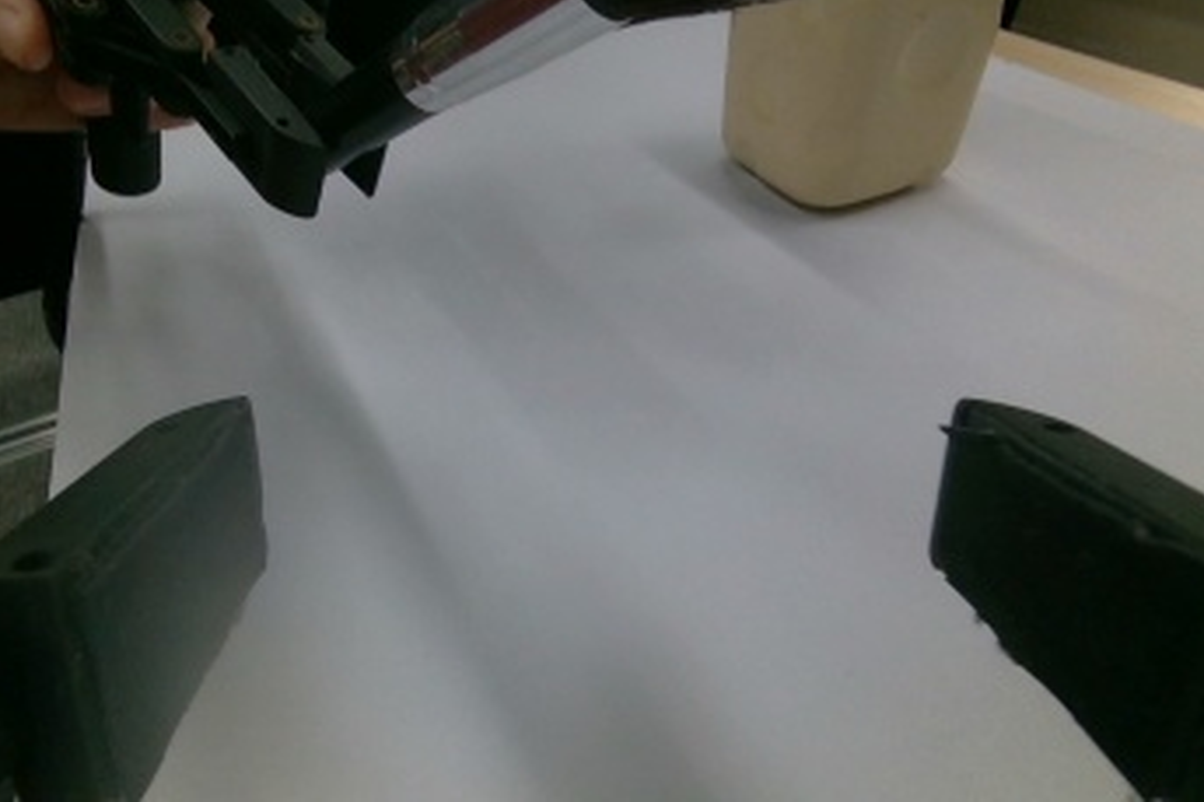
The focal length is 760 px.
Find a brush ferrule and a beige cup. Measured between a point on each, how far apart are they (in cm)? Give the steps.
Brush ferrule: at (481, 50), depth ≈ 12.5 cm
Beige cup: at (855, 75), depth ≈ 27.5 cm
Offset across the image ≈ 13.8 cm
Depth offset = 27.5 - 12.5 = 15.0 cm
Distance = √(offset across the image² + depth offset²) = √(13.8² + 15.0²) = 20.4 cm
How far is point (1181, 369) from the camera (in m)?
0.233
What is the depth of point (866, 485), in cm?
20.9
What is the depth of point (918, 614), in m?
0.179
